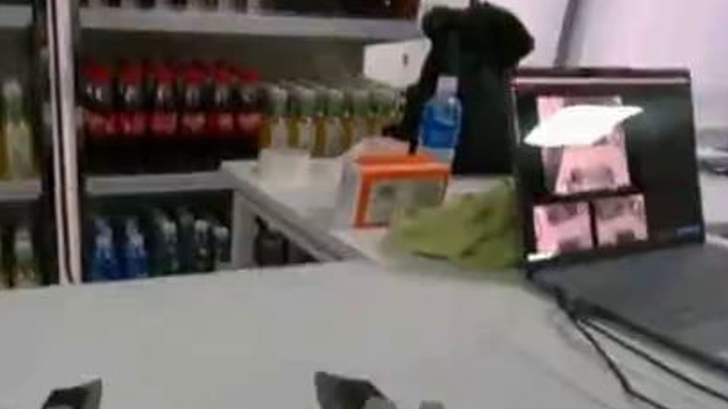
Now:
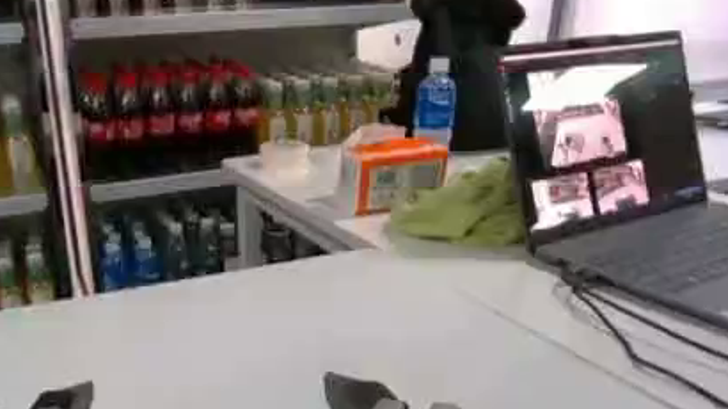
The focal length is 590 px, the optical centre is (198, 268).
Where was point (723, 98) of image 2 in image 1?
[719, 146]
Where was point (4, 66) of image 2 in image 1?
[8, 50]
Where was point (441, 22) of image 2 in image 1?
[451, 44]
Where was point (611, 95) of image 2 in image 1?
[618, 128]
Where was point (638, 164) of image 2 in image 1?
[639, 199]
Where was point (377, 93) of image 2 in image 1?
[380, 110]
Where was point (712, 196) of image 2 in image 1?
[710, 238]
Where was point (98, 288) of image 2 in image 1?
[85, 280]
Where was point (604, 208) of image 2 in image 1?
[603, 241]
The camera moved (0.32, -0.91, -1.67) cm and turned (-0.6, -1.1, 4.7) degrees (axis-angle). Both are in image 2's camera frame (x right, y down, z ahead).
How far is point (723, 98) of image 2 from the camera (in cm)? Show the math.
Same point in image 1: (719, 146)
Lens distortion: small
With the camera's turn undone = (719, 146) rotated by (0.6, 1.1, -4.7) degrees = (729, 94)
Shift in x = 729 - 723 = 6 px, too small to triangulate
Depth ~ 289.2 cm
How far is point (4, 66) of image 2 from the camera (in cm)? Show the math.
Same point in image 1: (8, 50)
Lens distortion: small
With the camera's turn undone = (8, 50) rotated by (0.6, 1.1, -4.7) degrees = (2, 60)
Shift in y = 60 - 66 = -6 px, too small to triangulate
Depth ~ 154.2 cm
